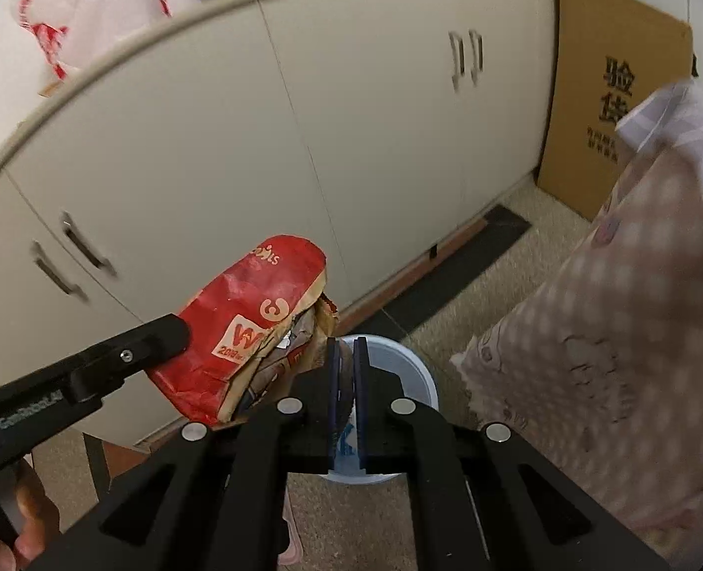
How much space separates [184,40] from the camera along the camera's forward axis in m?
0.223

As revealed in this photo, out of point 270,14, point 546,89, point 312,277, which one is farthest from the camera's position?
point 546,89

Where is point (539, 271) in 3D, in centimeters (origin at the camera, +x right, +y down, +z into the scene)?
(56.8, -3.7, 80.1)

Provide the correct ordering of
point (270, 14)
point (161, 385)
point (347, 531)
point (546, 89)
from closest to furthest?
point (161, 385) → point (270, 14) → point (347, 531) → point (546, 89)

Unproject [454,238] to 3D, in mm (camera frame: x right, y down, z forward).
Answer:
(319, -144, 908)

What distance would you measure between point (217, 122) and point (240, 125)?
1.30 inches

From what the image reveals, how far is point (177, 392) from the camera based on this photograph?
126 millimetres

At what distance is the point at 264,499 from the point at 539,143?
1.209 metres

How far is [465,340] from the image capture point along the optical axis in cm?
73.7

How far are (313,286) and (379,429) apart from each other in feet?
0.367

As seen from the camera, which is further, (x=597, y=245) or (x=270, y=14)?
(x=270, y=14)

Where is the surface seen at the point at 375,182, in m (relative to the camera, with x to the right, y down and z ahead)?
(0.047, -0.195, 0.556)

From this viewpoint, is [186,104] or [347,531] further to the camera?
[347,531]

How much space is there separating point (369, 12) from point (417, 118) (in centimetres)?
23.0

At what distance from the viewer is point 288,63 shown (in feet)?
1.044

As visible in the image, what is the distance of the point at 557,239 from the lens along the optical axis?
84.8cm

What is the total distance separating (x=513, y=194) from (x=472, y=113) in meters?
0.537

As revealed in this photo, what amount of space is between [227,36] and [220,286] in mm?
315

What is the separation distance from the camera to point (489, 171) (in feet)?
2.541

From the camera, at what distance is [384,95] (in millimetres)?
434

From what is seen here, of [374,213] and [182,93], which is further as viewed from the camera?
[374,213]

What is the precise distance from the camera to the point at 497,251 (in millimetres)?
874

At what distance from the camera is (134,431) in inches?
23.50
